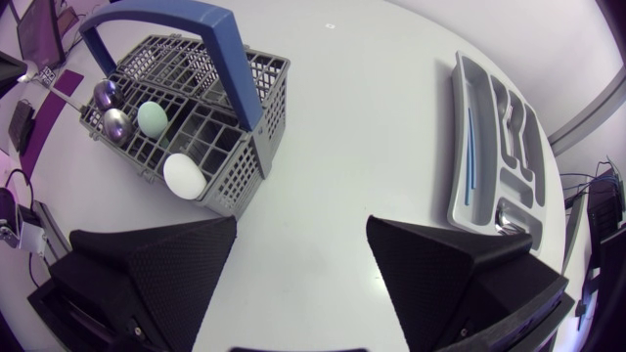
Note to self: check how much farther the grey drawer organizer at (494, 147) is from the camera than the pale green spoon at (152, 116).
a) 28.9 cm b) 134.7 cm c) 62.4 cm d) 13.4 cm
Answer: d
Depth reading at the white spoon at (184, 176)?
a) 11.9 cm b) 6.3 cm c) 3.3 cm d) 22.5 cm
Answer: a
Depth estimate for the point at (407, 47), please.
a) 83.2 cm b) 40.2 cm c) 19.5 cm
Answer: b
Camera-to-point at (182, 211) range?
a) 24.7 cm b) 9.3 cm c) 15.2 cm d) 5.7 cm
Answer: a
